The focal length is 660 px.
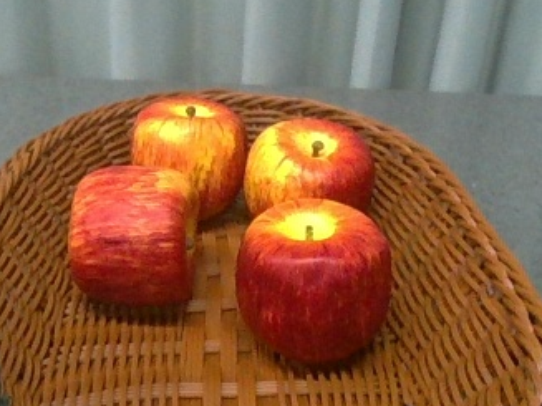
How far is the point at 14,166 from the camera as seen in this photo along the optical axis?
33.8 cm

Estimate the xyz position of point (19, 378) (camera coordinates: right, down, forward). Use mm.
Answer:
(-104, 73, 264)

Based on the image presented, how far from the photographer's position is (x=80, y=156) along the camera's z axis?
39.1 cm

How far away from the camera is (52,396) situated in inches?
10.51

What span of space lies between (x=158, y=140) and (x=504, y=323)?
0.198m

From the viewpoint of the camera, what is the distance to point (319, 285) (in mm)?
262

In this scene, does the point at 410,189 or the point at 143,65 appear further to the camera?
the point at 143,65

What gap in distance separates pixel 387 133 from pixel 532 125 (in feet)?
0.912

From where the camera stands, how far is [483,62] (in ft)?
2.256

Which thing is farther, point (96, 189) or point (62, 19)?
point (62, 19)

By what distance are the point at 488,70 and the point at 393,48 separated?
4.14 inches

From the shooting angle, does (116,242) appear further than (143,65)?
No

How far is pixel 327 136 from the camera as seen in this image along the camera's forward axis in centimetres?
35.9

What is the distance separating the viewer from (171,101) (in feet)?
1.276

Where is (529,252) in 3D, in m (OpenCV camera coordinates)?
(0.158, 0.031, 0.423)

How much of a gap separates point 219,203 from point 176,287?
7.9cm

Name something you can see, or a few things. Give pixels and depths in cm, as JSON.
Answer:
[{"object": "apples", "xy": [314, 277], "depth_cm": 26.2}]

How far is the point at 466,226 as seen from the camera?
0.314 m
